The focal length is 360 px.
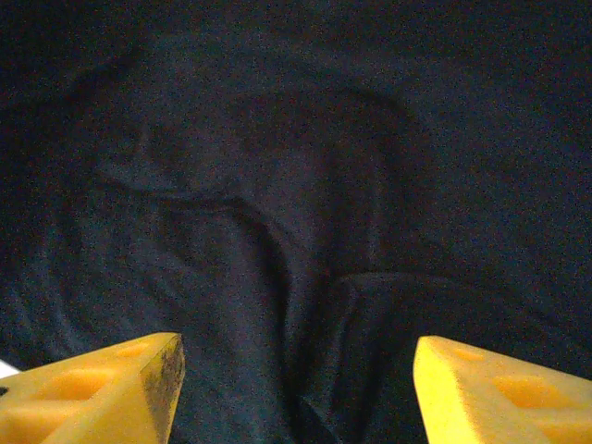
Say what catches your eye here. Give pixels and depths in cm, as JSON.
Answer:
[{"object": "t-shirt", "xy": [278, 166], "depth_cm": 24.0}]

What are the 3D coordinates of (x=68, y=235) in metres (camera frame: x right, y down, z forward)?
(-0.175, 0.010, 0.280)

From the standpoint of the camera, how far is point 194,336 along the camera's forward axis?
0.235 metres

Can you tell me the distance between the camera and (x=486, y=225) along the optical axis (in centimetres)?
19.3

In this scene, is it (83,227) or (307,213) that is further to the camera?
(83,227)

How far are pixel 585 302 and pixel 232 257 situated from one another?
195 mm

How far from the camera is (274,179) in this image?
240 millimetres

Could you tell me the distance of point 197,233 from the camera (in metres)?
0.248

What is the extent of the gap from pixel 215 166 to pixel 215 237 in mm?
50

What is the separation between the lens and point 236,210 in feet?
0.799

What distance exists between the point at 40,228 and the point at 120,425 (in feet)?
0.939

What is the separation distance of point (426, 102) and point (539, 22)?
0.076 metres

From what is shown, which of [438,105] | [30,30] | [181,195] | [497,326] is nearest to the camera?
[497,326]

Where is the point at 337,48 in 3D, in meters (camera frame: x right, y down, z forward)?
(0.028, -0.115, 0.239)

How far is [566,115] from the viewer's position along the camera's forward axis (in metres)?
0.198

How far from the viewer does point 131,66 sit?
289 millimetres

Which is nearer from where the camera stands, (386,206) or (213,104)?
(386,206)

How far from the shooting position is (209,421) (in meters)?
0.221
